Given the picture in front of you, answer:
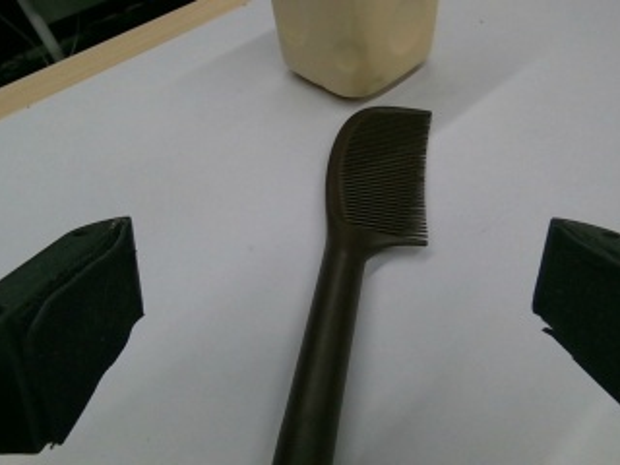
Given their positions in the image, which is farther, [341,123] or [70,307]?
[341,123]

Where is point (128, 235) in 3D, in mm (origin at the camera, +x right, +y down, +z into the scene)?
(-39, 1, 91)

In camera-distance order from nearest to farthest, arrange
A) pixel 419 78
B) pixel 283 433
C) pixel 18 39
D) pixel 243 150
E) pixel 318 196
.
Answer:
pixel 283 433, pixel 318 196, pixel 243 150, pixel 419 78, pixel 18 39

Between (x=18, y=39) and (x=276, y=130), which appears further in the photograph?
(x=18, y=39)

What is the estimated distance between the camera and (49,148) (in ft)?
0.89

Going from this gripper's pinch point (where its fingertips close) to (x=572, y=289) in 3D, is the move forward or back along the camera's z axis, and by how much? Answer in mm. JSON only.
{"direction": "back", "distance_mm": 31}

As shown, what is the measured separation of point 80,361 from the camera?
0.07m

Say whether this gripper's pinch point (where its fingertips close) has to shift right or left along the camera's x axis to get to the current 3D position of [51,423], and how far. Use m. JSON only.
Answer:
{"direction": "left", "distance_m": 0.050}

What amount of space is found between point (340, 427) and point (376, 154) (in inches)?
5.46

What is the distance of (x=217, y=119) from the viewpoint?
0.27 meters

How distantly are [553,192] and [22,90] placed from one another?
1.386 feet

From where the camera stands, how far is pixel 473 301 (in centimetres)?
17.4

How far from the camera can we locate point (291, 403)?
0.458ft

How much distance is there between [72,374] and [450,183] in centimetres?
19.1

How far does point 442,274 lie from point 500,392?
52mm

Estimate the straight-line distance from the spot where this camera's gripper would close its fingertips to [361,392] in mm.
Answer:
68

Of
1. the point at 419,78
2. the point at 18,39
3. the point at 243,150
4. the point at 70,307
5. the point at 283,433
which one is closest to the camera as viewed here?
the point at 70,307

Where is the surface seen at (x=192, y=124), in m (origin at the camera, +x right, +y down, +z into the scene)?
(-0.076, -0.070, 0.272)

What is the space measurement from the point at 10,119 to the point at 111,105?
0.246 feet

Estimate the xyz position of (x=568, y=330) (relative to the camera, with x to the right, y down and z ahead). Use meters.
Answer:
(0.052, 0.020, 0.083)

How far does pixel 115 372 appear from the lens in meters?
0.17

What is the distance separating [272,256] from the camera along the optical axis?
199mm

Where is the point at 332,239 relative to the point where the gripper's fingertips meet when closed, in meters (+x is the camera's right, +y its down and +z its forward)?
(0.000, -0.005, 0.073)

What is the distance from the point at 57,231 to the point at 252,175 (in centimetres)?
10.9

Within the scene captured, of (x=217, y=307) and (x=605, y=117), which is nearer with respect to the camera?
(x=217, y=307)

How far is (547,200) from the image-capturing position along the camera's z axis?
0.666 ft

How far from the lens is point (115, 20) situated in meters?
1.82
